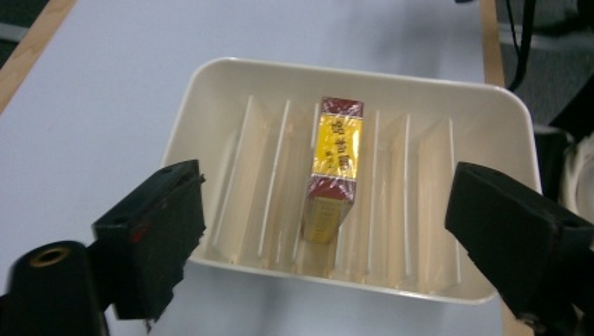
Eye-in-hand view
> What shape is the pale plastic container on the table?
Rectangular with rounded corners.
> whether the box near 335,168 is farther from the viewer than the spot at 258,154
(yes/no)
no
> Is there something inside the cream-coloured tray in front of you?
Yes, there is a small packaged item in the tray.
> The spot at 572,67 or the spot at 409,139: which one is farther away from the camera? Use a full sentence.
Depth comparison of the spot at 572,67 and the spot at 409,139: the farther is the spot at 572,67.
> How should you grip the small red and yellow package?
Close your jaws gently on its two long sides so you don't crush it.
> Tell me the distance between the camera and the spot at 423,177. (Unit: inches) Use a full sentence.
The camera sees the spot at 423,177 at a depth of 11 inches.
